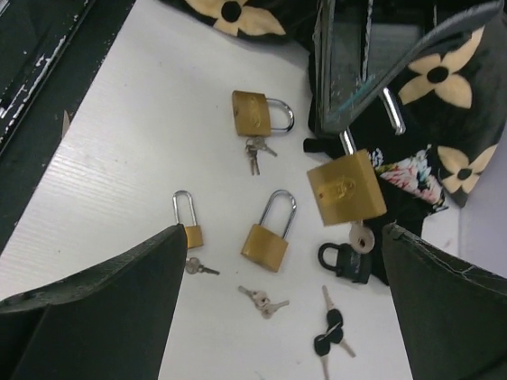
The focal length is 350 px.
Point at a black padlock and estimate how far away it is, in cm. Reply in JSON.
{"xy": [354, 264], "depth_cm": 52.8}
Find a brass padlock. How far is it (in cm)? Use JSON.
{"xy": [265, 248], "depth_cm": 46.9}
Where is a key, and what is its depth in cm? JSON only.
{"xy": [269, 308], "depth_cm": 46.5}
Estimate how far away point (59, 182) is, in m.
0.375
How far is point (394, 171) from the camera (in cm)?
56.3
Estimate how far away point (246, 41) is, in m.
0.548
